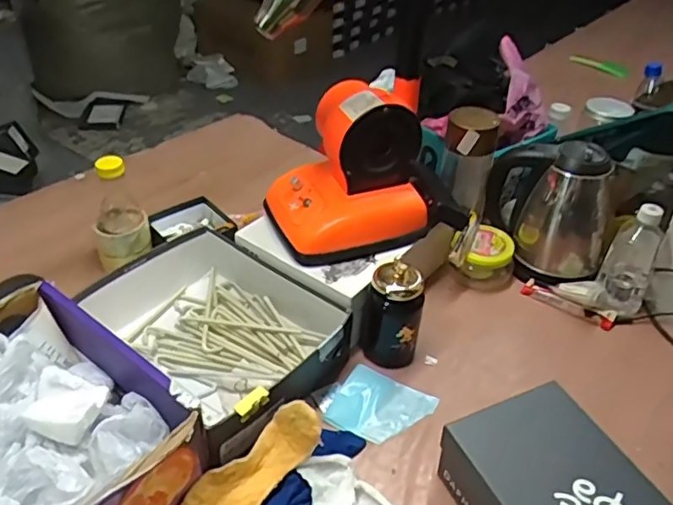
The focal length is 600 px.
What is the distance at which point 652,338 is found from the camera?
917mm

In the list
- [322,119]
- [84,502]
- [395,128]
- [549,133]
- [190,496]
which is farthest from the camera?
[549,133]

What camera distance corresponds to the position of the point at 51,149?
2.426 m

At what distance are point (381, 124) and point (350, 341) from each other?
1.012 ft

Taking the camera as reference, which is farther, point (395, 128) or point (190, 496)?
point (395, 128)

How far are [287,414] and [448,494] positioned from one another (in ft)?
0.695

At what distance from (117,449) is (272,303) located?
1.208 feet

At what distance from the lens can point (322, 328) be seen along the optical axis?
0.874 meters

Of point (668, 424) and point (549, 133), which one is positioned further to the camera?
point (549, 133)

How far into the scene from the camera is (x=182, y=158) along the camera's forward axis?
1312mm

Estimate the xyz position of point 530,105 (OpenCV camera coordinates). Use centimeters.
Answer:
(36.4, -27.6, 112.9)

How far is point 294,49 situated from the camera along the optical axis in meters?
2.767

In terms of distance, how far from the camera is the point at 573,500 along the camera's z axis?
0.600m

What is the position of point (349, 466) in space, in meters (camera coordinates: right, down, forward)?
(0.015, 0.252, 0.710)

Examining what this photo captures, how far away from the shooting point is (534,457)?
2.080 ft

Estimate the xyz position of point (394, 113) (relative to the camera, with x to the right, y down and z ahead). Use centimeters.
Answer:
(7.6, -18.1, 78.7)

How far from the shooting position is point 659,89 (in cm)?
129.7

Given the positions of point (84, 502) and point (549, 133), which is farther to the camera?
point (549, 133)

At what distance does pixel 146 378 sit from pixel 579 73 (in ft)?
5.849

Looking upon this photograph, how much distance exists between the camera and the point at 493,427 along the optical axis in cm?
65.9

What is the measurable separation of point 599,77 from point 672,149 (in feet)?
3.333

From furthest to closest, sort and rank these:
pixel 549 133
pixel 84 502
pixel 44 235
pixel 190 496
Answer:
pixel 549 133 > pixel 44 235 > pixel 190 496 > pixel 84 502

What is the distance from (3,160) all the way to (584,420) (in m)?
2.204
